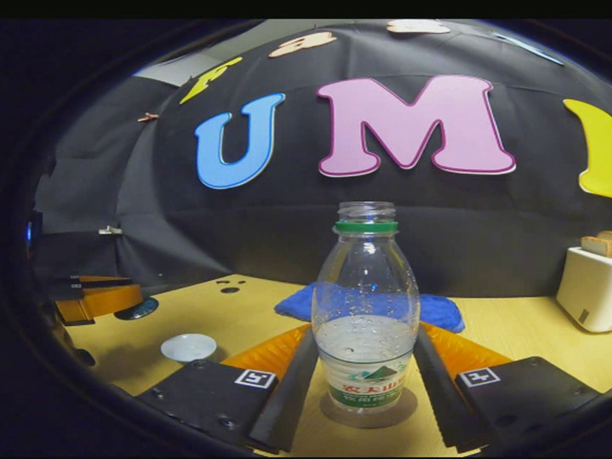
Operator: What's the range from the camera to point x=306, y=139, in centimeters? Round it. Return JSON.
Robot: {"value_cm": 57}
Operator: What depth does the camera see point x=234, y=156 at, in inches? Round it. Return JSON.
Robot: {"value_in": 27}
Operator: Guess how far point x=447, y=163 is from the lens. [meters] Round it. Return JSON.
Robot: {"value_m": 0.43}
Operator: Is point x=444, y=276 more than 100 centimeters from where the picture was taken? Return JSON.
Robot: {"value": false}
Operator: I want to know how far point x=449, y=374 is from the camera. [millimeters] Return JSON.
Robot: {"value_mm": 69}
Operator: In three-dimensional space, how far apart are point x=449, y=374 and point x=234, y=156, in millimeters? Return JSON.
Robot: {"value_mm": 753}
